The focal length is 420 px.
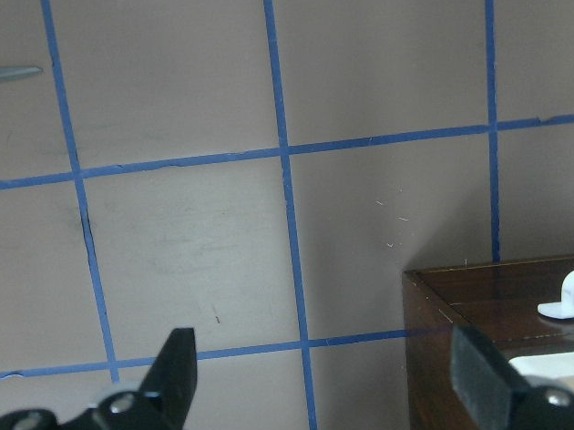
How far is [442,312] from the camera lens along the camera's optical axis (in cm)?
39.4

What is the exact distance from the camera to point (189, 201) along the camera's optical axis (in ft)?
1.606

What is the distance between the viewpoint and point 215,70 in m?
0.475

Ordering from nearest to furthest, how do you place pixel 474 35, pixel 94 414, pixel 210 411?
pixel 94 414, pixel 474 35, pixel 210 411

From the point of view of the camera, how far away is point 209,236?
19.46 inches

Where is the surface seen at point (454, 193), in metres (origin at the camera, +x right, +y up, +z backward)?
(0.197, 0.025, -0.495)

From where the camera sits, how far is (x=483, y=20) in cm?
47.5

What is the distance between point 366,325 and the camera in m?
0.510

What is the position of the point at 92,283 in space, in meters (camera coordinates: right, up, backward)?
(-0.230, -0.081, -0.500)

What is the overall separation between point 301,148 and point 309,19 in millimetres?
144

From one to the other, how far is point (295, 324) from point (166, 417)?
0.418m

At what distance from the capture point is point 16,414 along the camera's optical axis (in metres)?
0.090

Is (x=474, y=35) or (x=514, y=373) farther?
(x=474, y=35)

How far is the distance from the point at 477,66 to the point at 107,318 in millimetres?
523

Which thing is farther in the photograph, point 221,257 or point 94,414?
point 221,257

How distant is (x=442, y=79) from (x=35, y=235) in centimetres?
50.7

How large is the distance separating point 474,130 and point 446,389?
0.938 feet

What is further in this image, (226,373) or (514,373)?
(226,373)

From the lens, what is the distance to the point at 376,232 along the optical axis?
0.499 metres

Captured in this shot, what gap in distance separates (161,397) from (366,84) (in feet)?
1.455

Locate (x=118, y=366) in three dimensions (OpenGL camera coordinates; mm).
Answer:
(-203, -183, -511)

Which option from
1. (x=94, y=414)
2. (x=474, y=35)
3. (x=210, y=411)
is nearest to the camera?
(x=94, y=414)

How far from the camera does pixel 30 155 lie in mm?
485
